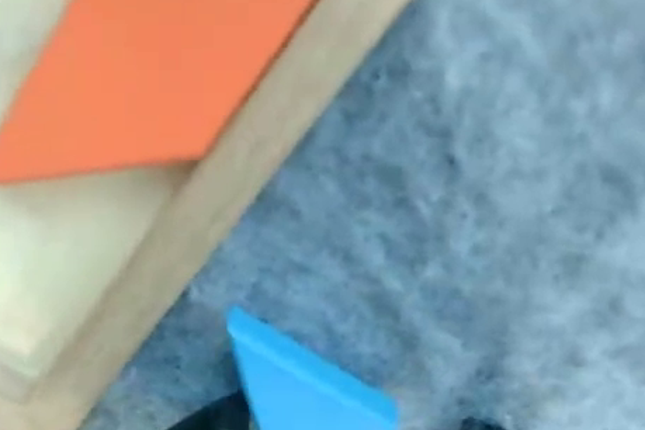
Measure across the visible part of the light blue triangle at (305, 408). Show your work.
Actual size: about 2.1 cm
Opposite edges: (257, 424), (372, 387)
Size in pixels = sqrt((372 - 257)^2 + (424 - 387)^2) = 121 px
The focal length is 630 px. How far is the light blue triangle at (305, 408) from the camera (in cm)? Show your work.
Distance from the camera = focal length * actual size / size in pixels = 630 * 2.1 / 121 = 10.9 cm
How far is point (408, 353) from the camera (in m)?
0.11
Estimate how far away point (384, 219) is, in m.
0.10
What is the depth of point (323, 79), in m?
0.09
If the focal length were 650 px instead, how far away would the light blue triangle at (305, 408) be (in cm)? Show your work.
Distance from the camera = focal length * actual size / size in pixels = 650 * 2.1 / 121 = 11.3 cm
